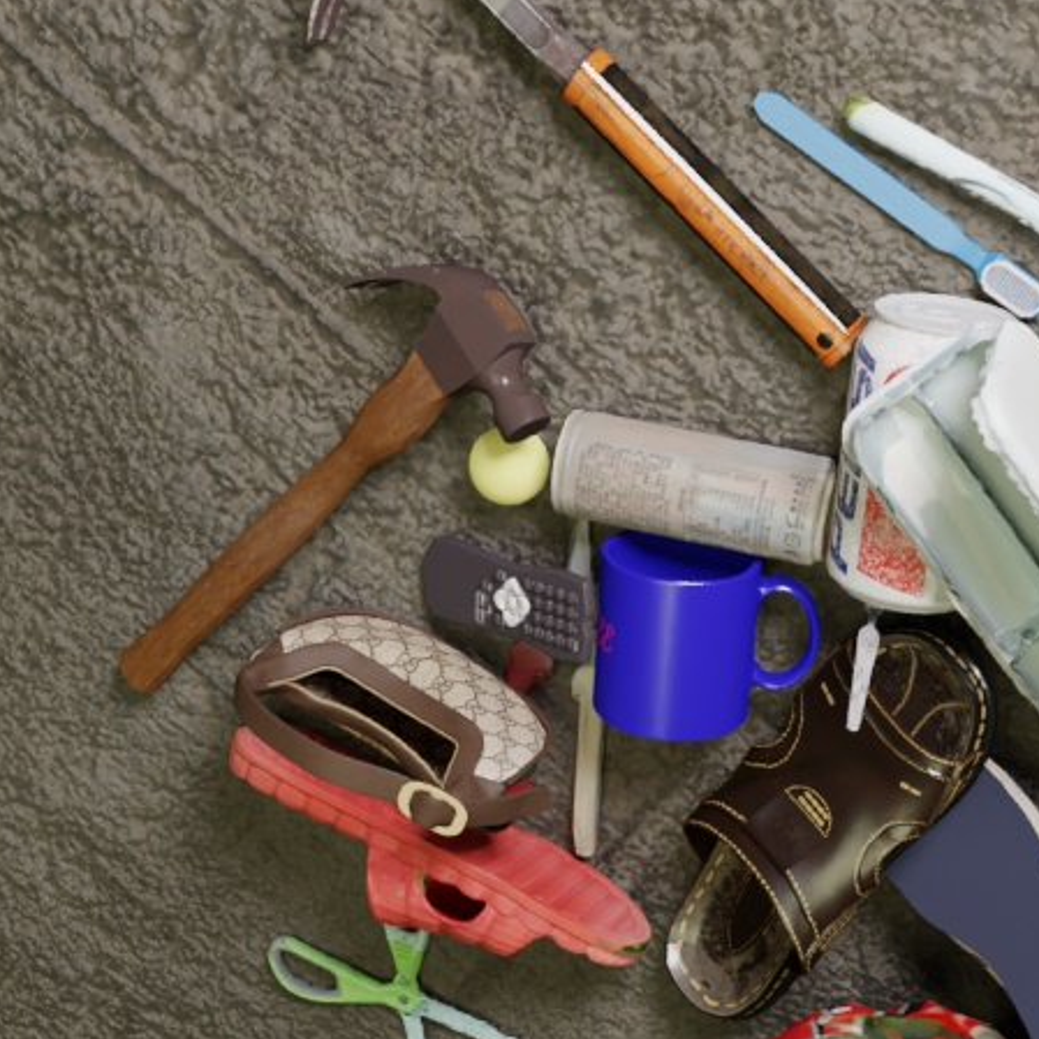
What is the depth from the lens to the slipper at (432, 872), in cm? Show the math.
Edges: (231, 769), (649, 923)
Physical size across the line of sight ≈ 23.7 cm
Apparent size = √((649 - 231)² + (923 - 769)²) = 445 px
Focal length ≈ 2120 px
Depth = focal length · physical size / apparent size = 2120 · 23.7 / 445 = 112.9 cm
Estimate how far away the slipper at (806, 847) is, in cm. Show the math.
Edges: (956, 649), (671, 979)
Physical size across the line of sight ≈ 21.9 cm
Apparent size = √((956 - 671)² + (979 - 649)²) = 436 px
Depth = focal length · physical size / apparent size = 2120 · 21.9 / 436 = 106.5 cm
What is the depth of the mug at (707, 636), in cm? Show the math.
Edges: (598, 636), (821, 636)
Physical size across the line of sight ≈ 11.1 cm
Apparent size = 821 - 598 = 223 px
Depth = focal length · physical size / apparent size = 2120 · 11.1 / 223 = 105.5 cm
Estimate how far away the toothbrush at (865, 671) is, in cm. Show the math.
Edges: (871, 611), (853, 732)
Physical size across the line of sight ≈ 5.6 cm
Apparent size = √((871 - 853)² + (732 - 611)²) = 122 px
Depth = focal length · physical size / apparent size = 2120 · 5.6 / 122 = 97.3 cm
